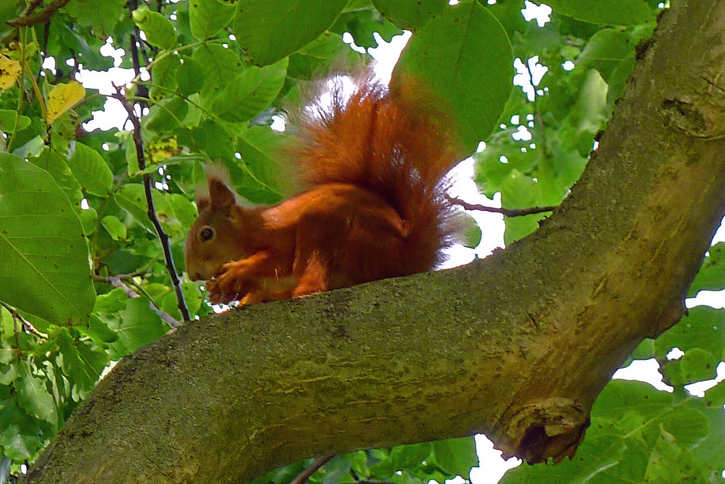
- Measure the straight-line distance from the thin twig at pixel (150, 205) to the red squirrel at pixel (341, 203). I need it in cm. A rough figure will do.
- 15cm.
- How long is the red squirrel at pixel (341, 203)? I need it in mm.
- 221mm.
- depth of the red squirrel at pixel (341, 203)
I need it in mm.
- 769mm.
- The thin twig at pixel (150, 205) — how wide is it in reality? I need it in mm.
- 5mm.
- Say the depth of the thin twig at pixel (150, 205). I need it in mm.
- 799mm.
